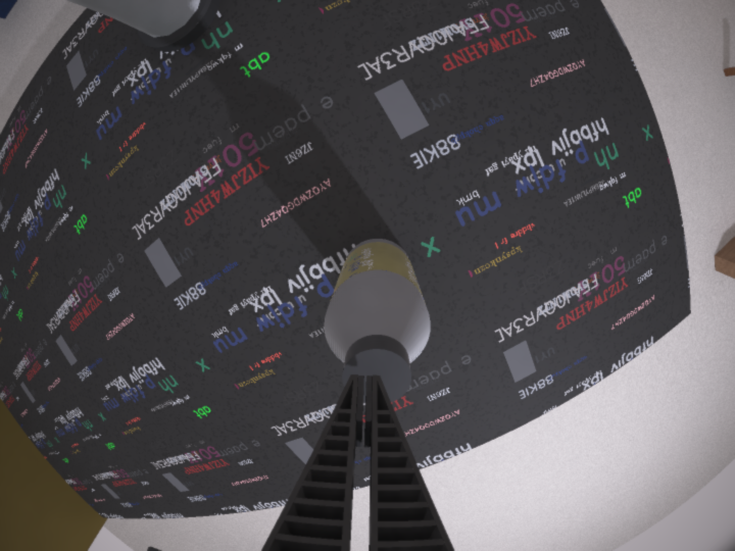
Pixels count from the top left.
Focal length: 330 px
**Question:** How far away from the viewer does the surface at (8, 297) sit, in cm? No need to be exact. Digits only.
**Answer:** 32

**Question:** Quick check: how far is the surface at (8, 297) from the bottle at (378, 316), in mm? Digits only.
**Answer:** 626

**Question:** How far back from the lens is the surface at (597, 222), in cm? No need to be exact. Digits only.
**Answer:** 27

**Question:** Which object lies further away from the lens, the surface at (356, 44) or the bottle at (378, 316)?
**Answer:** surface at (356, 44)

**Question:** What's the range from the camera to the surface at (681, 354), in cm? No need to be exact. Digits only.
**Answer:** 132

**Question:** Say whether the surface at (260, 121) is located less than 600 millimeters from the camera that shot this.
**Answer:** yes

